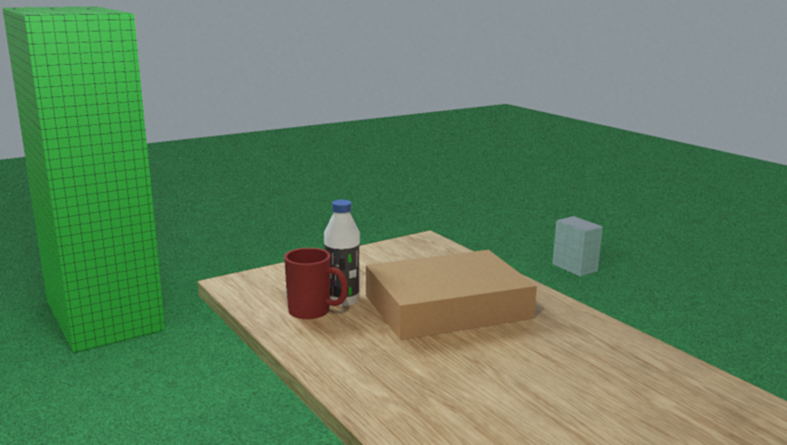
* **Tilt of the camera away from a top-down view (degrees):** 71°
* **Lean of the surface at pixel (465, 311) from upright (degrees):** 0°
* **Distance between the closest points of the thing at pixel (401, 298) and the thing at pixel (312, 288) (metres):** 0.052 m
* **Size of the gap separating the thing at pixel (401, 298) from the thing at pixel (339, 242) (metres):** 0.011 m
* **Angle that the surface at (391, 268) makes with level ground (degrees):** 0°
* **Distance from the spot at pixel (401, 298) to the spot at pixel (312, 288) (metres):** 0.143 m
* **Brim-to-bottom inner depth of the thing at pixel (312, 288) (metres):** 0.092 m
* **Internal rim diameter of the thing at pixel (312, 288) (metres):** 0.064 m
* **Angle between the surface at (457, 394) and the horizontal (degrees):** 0°
